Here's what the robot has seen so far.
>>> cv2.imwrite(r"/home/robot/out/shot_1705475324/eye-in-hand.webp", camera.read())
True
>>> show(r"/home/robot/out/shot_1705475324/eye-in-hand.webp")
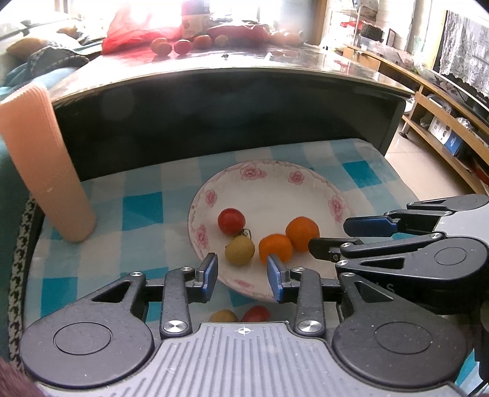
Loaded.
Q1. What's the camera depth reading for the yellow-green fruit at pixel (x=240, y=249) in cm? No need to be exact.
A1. 21 centimeters.

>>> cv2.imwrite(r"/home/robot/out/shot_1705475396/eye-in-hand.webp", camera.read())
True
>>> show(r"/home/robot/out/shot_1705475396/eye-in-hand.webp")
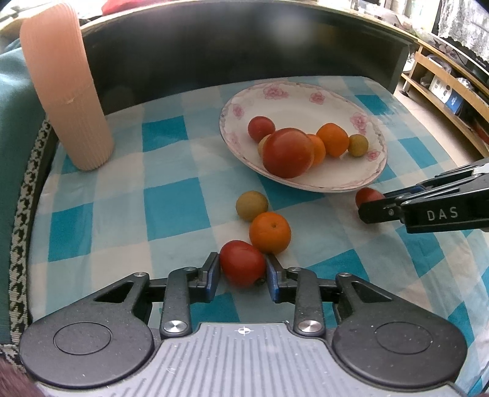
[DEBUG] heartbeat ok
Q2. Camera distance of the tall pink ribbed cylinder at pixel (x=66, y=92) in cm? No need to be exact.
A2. 13 centimeters.

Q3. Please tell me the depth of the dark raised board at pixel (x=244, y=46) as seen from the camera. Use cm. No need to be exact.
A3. 26 centimeters.

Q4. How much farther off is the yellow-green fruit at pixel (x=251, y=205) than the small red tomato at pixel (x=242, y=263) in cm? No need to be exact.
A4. 4 centimeters.

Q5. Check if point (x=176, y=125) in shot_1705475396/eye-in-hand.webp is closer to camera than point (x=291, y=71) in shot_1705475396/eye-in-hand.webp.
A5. Yes.

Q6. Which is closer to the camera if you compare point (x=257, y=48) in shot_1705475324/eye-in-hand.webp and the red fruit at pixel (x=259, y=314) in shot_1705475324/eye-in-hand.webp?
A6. The red fruit at pixel (x=259, y=314) in shot_1705475324/eye-in-hand.webp.

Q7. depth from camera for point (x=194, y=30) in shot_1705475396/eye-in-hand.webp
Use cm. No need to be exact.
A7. 22 centimeters.

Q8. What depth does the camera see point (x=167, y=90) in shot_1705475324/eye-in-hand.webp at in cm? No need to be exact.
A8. 23 centimeters.

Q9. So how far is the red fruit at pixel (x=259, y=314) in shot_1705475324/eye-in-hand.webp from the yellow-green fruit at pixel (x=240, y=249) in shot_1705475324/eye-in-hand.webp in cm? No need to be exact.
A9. 6 centimeters.

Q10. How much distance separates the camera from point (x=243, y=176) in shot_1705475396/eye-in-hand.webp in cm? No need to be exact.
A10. 22 centimeters.

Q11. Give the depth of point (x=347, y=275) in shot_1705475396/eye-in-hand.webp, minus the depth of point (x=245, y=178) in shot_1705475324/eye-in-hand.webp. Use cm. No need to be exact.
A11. -19 centimeters.

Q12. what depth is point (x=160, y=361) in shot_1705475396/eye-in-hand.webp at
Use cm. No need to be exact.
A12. 5 centimeters.

